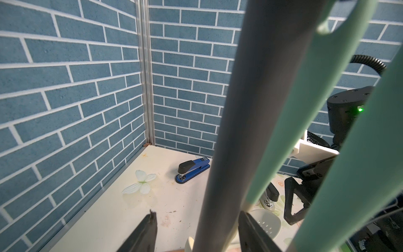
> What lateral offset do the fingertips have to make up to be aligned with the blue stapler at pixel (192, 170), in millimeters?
18 millimeters to the left.
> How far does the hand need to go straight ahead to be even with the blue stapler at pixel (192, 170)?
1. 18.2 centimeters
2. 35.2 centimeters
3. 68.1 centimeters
2
